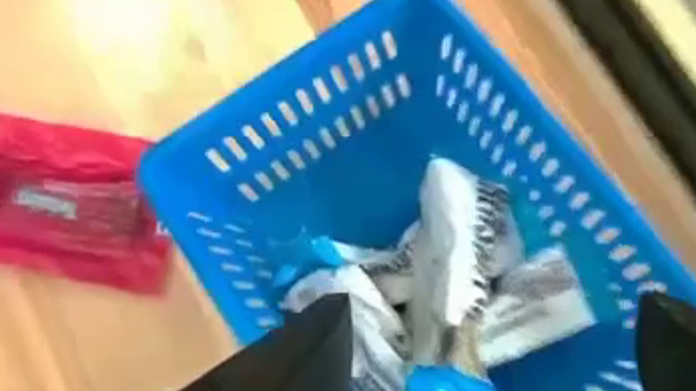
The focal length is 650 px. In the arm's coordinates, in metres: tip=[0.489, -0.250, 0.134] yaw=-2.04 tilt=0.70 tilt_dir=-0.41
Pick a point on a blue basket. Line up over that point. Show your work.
Blue basket: at (301, 157)
Spot straight below the gripper: (492, 380)
Error right in the image ≈ -0.068 m
Error up in the image ≈ 0.080 m
Image right, in the arm's axes = (cos(yaw), sin(yaw)) = (cos(-2.04), sin(-2.04)) = (-0.452, -0.892)
Image up, in the arm's axes = (-sin(yaw), cos(yaw)) = (0.892, -0.452)
Move = error right × image right + error up × image up = -0.068 × (-0.452, -0.892) + 0.080 × (0.892, -0.452) = (0.102, 0.024) m
New position = tip + move = (0.489, -0.250) + (0.102, 0.024) = (0.591, -0.226) m
Length of the move = √(0.102² + 0.024²) = 0.105 m
Lined up before moving (within 0.02 m)? 0.105 ≥ 0.02, so no
